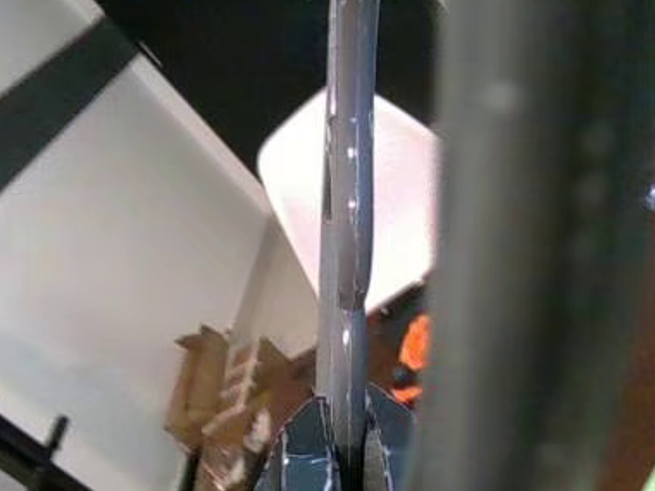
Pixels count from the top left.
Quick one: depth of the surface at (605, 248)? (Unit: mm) The surface at (605, 248) sits about 70 mm away.
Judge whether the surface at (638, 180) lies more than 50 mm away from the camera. yes
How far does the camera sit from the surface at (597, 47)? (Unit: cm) Estimated at 6.6 cm.
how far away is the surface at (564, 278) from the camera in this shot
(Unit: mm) Somewhere near 69 mm.
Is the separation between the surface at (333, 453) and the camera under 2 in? no
